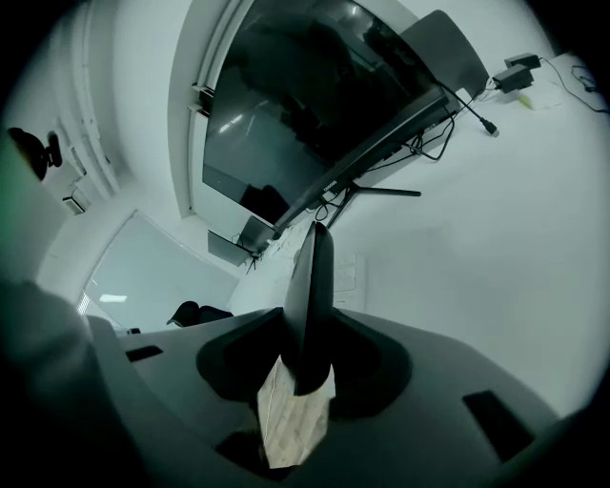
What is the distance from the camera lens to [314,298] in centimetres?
7.5

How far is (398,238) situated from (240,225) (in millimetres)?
1387

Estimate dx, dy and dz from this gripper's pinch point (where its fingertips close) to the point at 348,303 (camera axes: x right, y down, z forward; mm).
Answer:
(77, 51, 116)

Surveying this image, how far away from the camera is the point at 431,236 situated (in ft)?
0.571

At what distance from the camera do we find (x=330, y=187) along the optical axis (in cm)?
34.6

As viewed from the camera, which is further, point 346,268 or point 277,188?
point 277,188

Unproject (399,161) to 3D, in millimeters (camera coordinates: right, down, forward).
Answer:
(255, -215, 322)

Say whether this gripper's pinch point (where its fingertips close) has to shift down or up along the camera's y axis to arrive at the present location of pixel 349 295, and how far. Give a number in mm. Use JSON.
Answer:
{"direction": "down", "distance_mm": 40}

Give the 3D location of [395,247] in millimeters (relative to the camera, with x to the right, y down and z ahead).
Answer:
(151, 11, 222)

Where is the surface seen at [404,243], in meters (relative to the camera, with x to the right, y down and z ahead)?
(0.161, 0.005, 0.209)

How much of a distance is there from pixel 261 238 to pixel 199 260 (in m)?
0.982

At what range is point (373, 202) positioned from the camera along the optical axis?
13.23 inches

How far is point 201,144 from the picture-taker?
28.25 inches

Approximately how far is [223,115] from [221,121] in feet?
0.054

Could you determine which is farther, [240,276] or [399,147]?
[240,276]

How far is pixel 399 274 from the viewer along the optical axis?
0.626 feet

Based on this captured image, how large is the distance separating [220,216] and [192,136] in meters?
0.808

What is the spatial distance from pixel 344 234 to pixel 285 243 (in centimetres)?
46.6

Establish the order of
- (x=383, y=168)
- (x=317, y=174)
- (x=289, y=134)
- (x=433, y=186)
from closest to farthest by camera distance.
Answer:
(x=433, y=186) → (x=289, y=134) → (x=317, y=174) → (x=383, y=168)

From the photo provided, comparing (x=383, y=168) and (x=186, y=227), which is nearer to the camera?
(x=383, y=168)

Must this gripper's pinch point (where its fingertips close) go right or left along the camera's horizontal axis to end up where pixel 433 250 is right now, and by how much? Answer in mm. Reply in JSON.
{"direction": "right", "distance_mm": 185}

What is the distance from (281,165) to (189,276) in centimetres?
165.6

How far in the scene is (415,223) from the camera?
0.209 meters

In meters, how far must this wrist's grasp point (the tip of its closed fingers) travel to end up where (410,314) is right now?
0.150

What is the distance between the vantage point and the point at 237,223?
1340 millimetres

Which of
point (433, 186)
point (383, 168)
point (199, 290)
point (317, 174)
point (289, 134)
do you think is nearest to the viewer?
point (433, 186)

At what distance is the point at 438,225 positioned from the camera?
170mm
